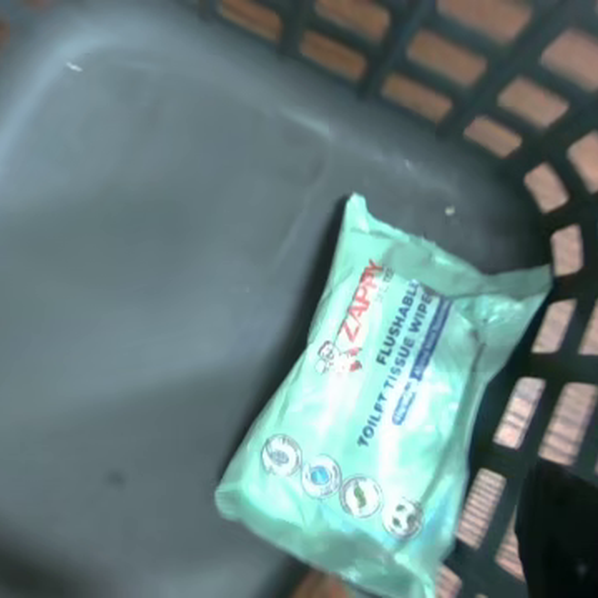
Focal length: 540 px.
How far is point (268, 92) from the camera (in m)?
0.228
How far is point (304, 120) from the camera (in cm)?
22.8
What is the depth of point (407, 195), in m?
0.226
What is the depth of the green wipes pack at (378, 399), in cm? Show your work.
Real size ≈ 12.7 cm
Edges: (315, 566), (436, 248)
Size in pixels = sqrt((436 - 315)^2 + (566 - 248)^2) = 340 px
Depth = focal length * real size / size in pixels = 540 * 12.7 / 340 = 20.2 cm
